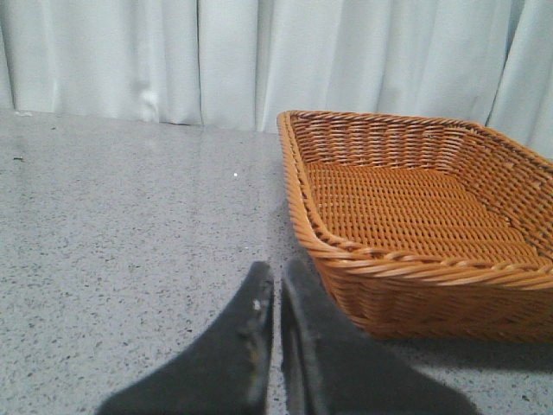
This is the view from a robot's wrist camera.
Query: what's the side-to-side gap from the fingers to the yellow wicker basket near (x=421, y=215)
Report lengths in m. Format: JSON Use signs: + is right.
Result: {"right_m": 0.13}
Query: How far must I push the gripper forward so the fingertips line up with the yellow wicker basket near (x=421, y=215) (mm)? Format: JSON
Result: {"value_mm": 248}
